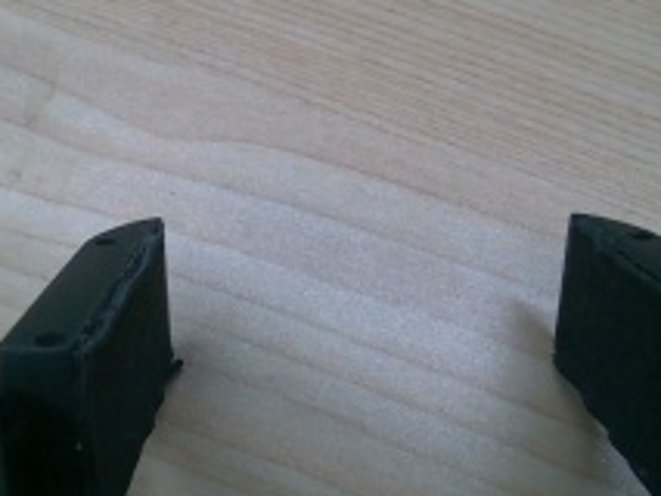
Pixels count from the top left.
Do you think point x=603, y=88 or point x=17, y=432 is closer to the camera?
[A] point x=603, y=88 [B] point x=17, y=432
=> B
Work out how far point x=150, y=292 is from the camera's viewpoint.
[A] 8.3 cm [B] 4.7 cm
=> A
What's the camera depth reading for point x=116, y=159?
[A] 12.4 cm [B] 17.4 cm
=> A
